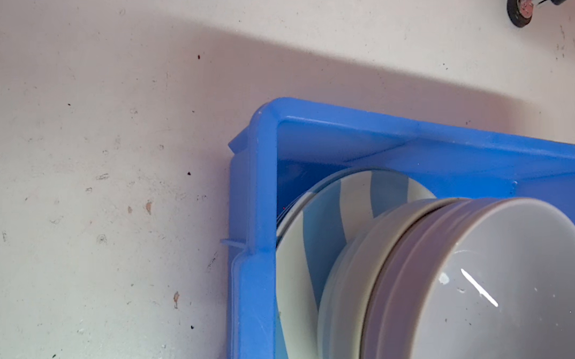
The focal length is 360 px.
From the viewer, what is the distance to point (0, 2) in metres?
0.22

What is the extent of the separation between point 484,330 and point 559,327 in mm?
39

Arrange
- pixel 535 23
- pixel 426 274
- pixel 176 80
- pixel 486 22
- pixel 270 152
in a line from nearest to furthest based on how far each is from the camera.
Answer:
pixel 426 274, pixel 270 152, pixel 176 80, pixel 486 22, pixel 535 23

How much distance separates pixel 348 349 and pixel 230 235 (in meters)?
0.12

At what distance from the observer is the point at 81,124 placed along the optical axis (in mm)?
233

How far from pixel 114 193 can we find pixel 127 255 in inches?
1.57

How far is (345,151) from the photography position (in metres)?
0.26

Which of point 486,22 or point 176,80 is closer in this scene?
point 176,80

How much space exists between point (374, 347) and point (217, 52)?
8.73 inches

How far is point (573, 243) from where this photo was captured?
0.665 feet

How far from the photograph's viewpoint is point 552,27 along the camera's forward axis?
1.601 feet

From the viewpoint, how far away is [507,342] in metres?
0.23

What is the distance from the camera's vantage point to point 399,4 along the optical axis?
370 mm

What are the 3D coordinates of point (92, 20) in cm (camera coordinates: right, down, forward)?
(-13.3, -10.1, 24.2)

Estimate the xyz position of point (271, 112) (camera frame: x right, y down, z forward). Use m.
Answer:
(-0.009, -0.032, 0.187)

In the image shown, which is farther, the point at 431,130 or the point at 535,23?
the point at 535,23

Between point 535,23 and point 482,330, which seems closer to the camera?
point 482,330

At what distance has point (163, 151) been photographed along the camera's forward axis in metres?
0.25

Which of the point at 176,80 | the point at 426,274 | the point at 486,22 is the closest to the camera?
the point at 426,274

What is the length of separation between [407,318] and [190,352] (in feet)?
0.55

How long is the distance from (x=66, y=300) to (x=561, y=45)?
2.017ft

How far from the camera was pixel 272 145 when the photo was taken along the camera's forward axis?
0.18m

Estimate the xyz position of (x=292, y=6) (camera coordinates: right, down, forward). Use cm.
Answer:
(0.3, -13.8, 31.4)
